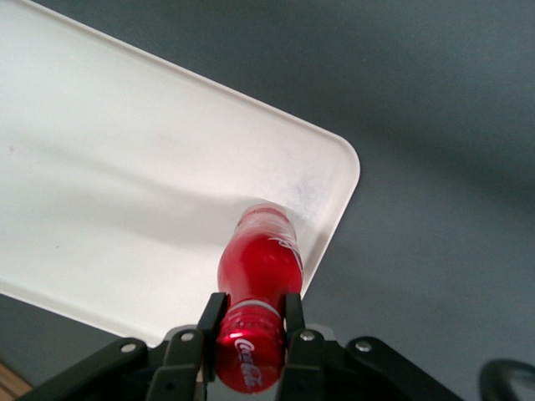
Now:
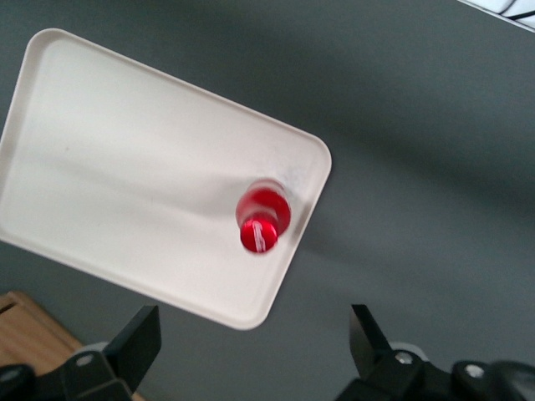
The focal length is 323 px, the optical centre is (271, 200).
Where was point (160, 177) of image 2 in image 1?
[136, 187]
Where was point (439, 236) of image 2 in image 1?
[492, 264]
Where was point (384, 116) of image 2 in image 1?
[430, 110]
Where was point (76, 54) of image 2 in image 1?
[17, 20]
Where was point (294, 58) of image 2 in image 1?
[313, 30]
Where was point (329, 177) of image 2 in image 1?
[356, 190]
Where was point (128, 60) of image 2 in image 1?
[89, 30]
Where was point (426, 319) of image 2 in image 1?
[471, 366]
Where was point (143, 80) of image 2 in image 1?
[110, 58]
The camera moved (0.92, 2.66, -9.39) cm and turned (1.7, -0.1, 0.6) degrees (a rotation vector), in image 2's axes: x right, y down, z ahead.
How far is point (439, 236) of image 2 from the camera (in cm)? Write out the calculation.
Same point in image 1: (492, 264)
Lens distortion: small
With the camera's turn undone = (492, 264) rotated by (-1.7, 0.1, -0.6) degrees = (495, 272)
Parallax in x = 495 - 439 = 56 px
Pixels from centre = 495 - 271 = 224 px
Depth = (focal length × move right - pixels from centre × move ahead) / parallax = (323 × 0.92 - 224 × (-9.39)) / 56 = (297.16 - (-2103.36)) / 56 = 2400.52 / 56 = 42.9 cm
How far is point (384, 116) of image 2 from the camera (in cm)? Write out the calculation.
Same point in image 1: (430, 110)
Lens distortion: small
With the camera's turn undone = (430, 110) rotated by (-1.7, 0.1, -0.6) degrees = (429, 119)
Parallax in x = 429 - 384 = 45 px
Pixels from centre = 429 - 271 = 158 px
Depth = (focal length × move right - pixels from centre × move ahead) / parallax = (323 × 0.92 - 158 × (-9.39)) / 45 = (297.16 - (-1483.62)) / 45 = 1780.78 / 45 = 39.6 cm
